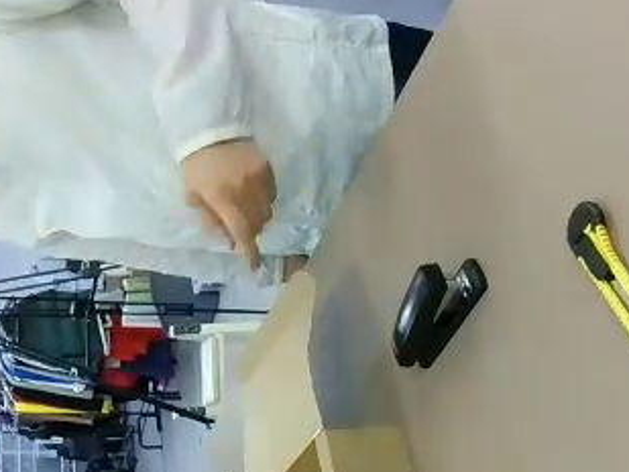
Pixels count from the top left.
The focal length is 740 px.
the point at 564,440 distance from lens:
49.1 centimeters
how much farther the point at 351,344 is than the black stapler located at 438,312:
20.8 centimeters
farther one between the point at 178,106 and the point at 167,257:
the point at 167,257
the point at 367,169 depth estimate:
81.0 centimeters
